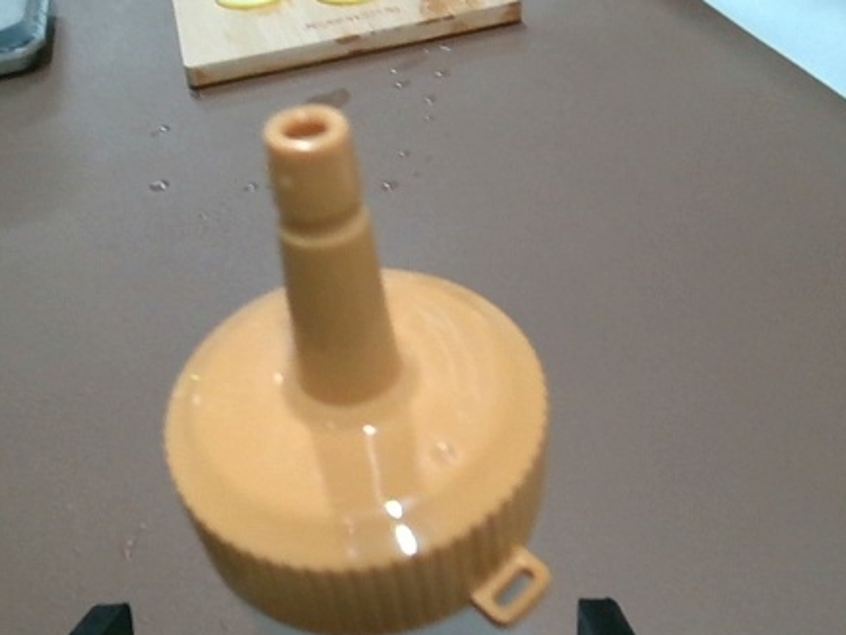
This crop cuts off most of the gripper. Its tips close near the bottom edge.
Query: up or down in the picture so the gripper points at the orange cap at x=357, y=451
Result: up
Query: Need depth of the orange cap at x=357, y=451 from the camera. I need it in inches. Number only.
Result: 3.7
